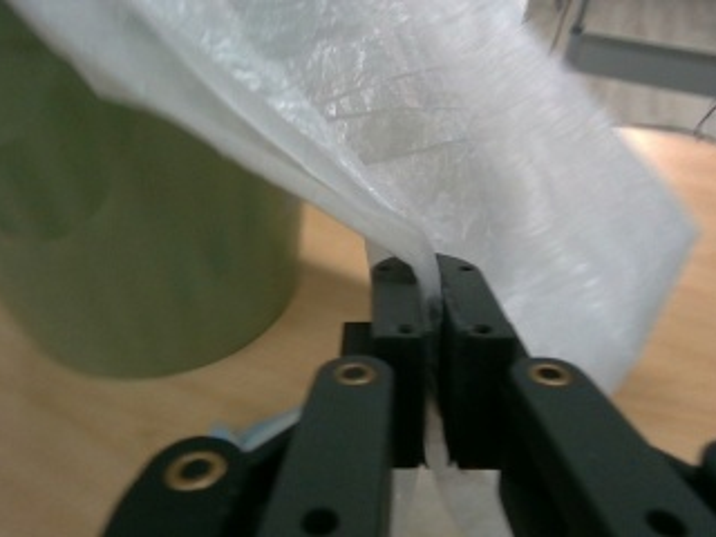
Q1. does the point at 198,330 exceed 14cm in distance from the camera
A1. yes

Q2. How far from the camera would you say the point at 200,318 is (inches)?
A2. 9.3in

